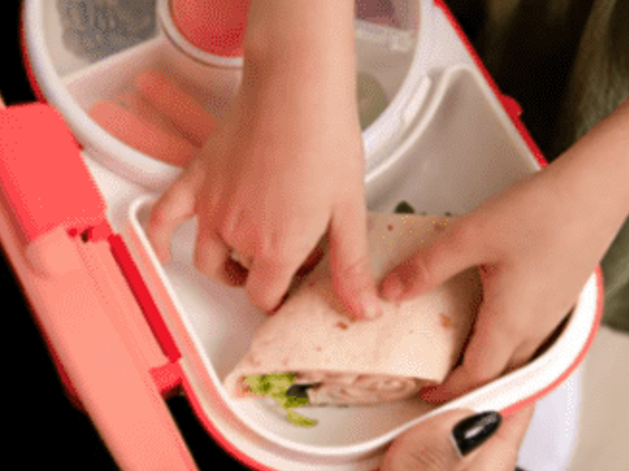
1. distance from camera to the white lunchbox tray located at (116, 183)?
Depth: 62.8 cm.
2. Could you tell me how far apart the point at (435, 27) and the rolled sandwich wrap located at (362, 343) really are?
Around 14.2 cm, point to point.
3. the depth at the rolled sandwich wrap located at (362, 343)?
I'd say 59.5 cm.
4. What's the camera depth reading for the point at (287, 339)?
It's roughly 59.6 cm from the lens.
